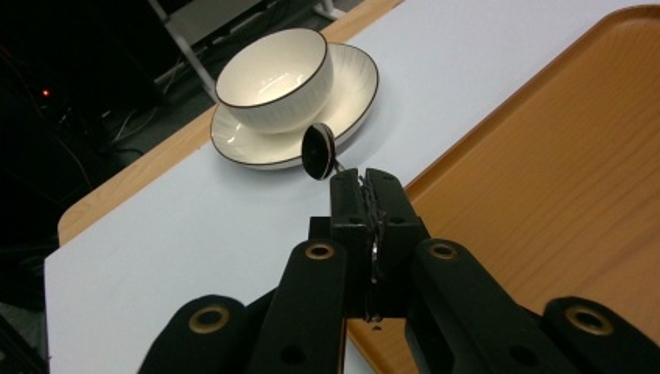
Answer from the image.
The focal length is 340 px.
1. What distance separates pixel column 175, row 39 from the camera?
59.1 inches.
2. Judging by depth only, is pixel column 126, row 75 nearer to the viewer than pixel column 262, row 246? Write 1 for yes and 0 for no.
0
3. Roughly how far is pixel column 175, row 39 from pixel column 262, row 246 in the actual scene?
60.9 inches.
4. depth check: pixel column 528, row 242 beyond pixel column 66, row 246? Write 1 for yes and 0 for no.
0
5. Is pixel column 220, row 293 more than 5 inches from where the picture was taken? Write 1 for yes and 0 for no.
1
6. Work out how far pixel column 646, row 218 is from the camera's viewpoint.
8.0 inches.
